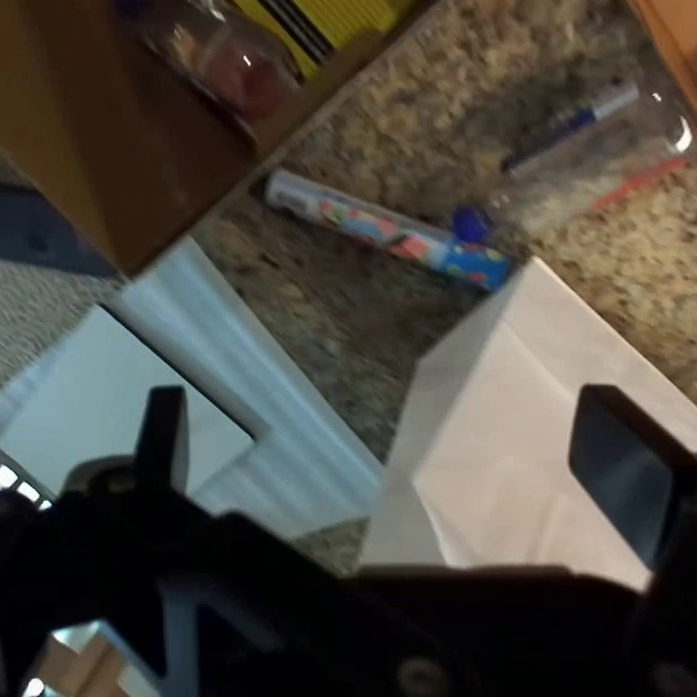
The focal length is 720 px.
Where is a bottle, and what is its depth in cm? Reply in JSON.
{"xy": [622, 142], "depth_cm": 54.8}
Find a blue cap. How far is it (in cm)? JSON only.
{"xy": [470, 226], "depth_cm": 62.2}
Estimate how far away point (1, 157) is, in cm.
65.0
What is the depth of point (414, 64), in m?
0.573
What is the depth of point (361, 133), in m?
0.617
